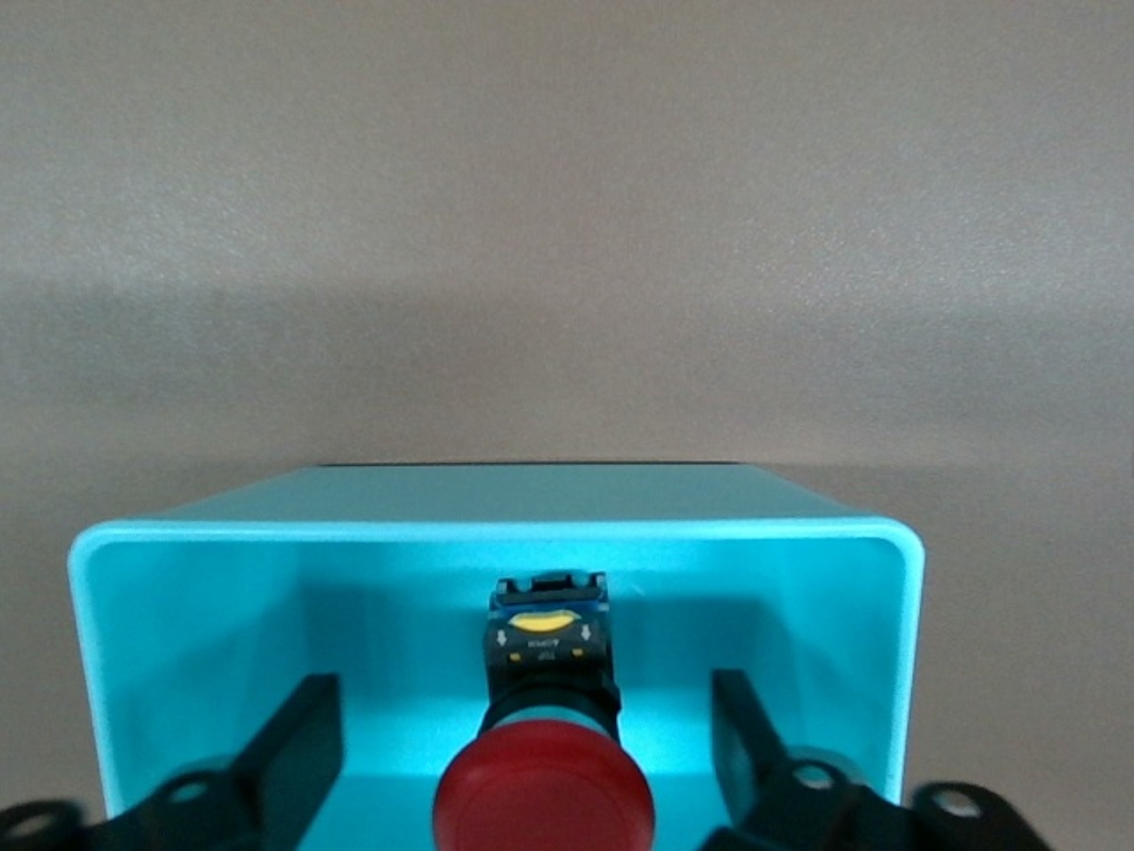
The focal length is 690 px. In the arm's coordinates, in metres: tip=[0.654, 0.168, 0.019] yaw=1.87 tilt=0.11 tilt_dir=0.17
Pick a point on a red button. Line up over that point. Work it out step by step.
Red button: pixel (537, 784)
Spot straight below the gripper: (529, 692)
Gap right in the picture ≈ 0.004 m
Gap up in the picture ≈ 0.011 m, ignoring height (the point only appears below the landing spot because of the viewpoint)
Picture right, in the arm's axes = (cos(yaw), sin(yaw)) = (cos(1.87), sin(1.87)) = (-0.295, 0.956)
Picture up, in the arm's axes = (-sin(yaw), cos(yaw)) = (-0.956, -0.295)
Move = gap right * picture right + gap up * picture up = 0.004 * (-0.295, 0.956) + 0.011 * (-0.956, -0.295) = (-0.012, 0.001) m
Goal = tip + move = (0.654, 0.168) + (-0.012, 0.001) = (0.642, 0.169) m
Length of the move = sqrt((-0.012)^2 + 0.001^2) = 0.012 m
Already lined up (within 0.02 m)? 0.012 < 0.02, so yes
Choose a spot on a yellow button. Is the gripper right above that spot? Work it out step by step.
Yellow button: pixel (534, 621)
Spot straight below the gripper: (529, 692)
Gap right in the picture ≈ 0.002 m
Gap up in the picture ≈ 0.020 m
Picture right, in the arm's axes = (cos(yaw), sin(yaw)) = (cos(1.87), sin(1.87)) = (-0.295, 0.956)
Picture up, in the arm's axes = (-sin(yaw), cos(yaw)) = (-0.956, -0.295)
Move = gap right * picture right + gap up * picture up = 0.002 * (-0.295, 0.956) + 0.020 * (-0.956, -0.295) = (-0.020, -0.004) m
Goal = tip + move = (0.654, 0.168) + (-0.020, -0.004) = (0.634, 0.164) m
Length of the move = sqrt((-0.020)^2 + (-0.004)^2) = 0.02040 m
Lined up (within 0.02 m)? 0.02040 >= 0.02, so no
